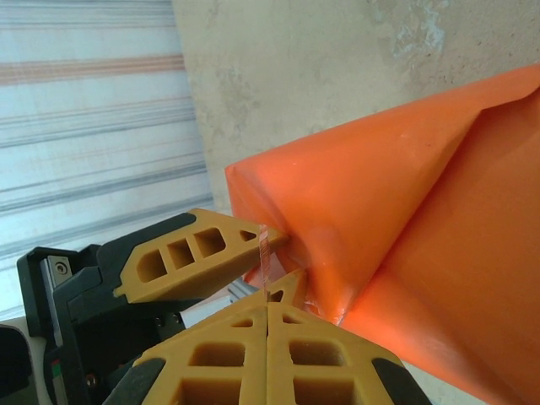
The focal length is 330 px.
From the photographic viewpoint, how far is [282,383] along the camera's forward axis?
2.22 inches

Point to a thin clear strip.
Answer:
[264,262]

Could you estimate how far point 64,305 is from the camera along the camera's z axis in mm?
124

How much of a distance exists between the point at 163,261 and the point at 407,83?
0.210 meters

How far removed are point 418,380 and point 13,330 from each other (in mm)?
324

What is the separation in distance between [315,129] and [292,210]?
0.238 meters

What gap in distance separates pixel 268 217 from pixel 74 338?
0.085m

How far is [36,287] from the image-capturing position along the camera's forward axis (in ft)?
0.437

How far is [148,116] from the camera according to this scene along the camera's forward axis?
0.674m

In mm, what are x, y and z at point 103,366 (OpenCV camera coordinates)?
(-61, 61, 122)

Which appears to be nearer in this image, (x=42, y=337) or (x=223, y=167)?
(x=42, y=337)

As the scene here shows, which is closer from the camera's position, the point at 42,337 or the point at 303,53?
the point at 42,337

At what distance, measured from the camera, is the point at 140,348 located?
0.139m

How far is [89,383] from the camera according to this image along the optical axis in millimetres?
116

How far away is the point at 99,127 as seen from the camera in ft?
2.082

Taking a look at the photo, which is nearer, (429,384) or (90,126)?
(429,384)

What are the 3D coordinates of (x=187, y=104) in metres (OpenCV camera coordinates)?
(-0.170, -0.204, 0.704)

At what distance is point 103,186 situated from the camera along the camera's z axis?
25.49 inches
